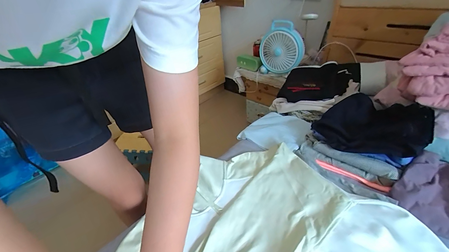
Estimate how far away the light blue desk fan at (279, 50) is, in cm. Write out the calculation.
Edge pixels: (282, 20), (282, 74)
Actual size: about 26.7 cm
Apparent size = 74 - 20 = 54 px
Focal length: about 210 px
Distance = focal length * actual size / apparent size = 210 * 26.7 / 54 = 103.8 cm
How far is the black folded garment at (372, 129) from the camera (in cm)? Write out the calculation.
Edge pixels: (311, 124), (433, 139)
Actual size: about 32.9 cm
Apparent size = sqrt((433 - 311)^2 + (139 - 124)^2) = 123 px
Distance = focal length * actual size / apparent size = 210 * 32.9 / 123 = 56.2 cm
